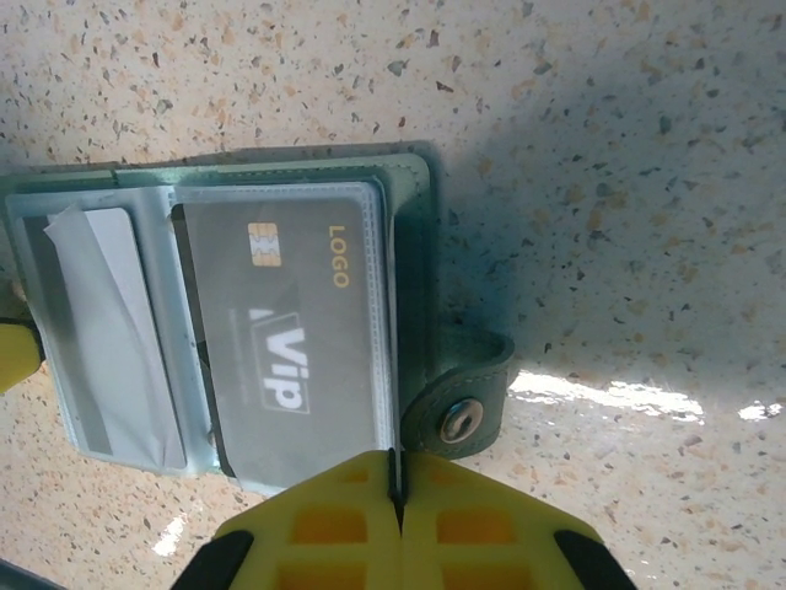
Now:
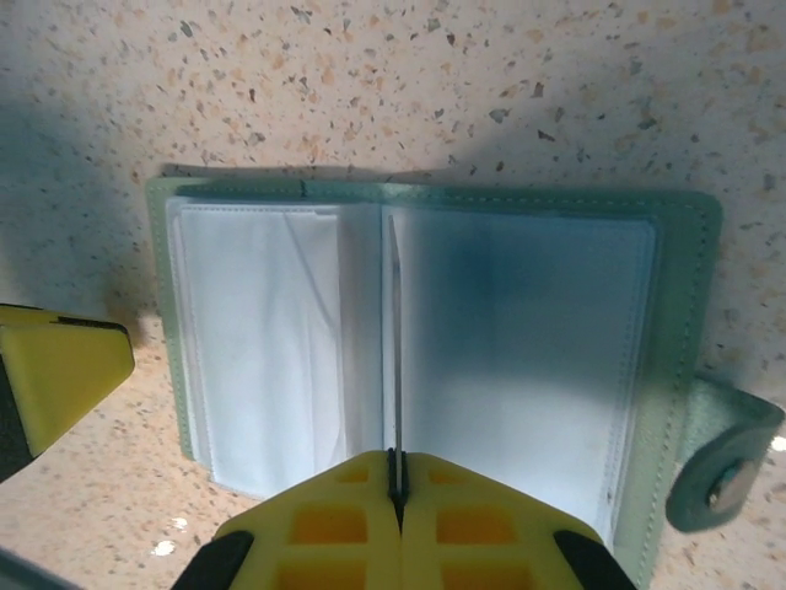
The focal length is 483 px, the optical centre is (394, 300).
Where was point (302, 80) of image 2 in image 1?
[203, 41]
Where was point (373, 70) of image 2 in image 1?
[271, 26]
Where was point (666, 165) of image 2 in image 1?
[564, 112]
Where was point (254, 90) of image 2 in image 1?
[157, 54]
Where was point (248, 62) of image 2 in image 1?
[148, 23]
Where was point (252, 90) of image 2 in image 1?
[155, 54]
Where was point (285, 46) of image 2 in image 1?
[183, 4]
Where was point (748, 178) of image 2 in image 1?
[645, 122]
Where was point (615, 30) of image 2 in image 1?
out of view
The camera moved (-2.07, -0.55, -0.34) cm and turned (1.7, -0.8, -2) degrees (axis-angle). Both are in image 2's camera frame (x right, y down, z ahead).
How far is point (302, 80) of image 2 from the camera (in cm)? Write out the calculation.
Same point in image 1: (203, 41)
Lens distortion: small
With the camera's turn undone = (203, 41) rotated by (-1.7, 0.8, 2) degrees = (222, 54)
Parallax in x = 222 - 302 = -80 px
Pixels from centre = 222 - 394 = -172 px
Depth = (focal length * move right - pixels from centre * move ahead) / parallax = (483 * (-2.07) - (-172) * (-0.34)) / (-80) = (-999.81 - 58.48) / (-80) = -1058.29 / (-80) = 13.2 cm
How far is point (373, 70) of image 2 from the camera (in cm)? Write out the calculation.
Same point in image 1: (271, 26)
Lens distortion: small
With the camera's turn undone = (271, 26) rotated by (-1.7, 0.8, 2) degrees = (289, 42)
Parallax in x = 289 - 373 = -84 px
Pixels from centre = 289 - 394 = -105 px
Depth = (focal length * move right - pixels from centre * move ahead) / parallax = (483 * (-2.07) - (-105) * (-0.34)) / (-84) = (-999.81 - 35.7) / (-84) = -1035.51 / (-84) = 12.3 cm
